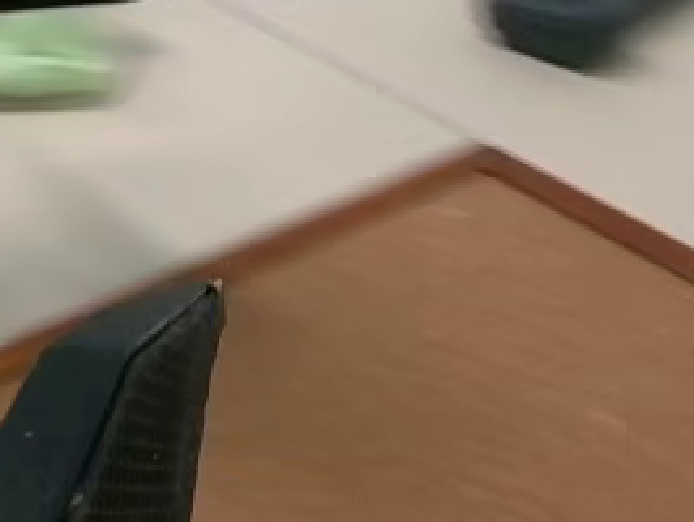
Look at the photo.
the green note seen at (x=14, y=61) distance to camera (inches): 20.8
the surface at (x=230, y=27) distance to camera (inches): 24.1
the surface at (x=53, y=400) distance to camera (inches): 2.9
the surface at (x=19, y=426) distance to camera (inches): 2.8
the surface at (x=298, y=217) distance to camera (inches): 16.9
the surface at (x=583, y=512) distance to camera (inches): 11.4
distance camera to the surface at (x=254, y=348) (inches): 14.1
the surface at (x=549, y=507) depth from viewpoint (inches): 11.5
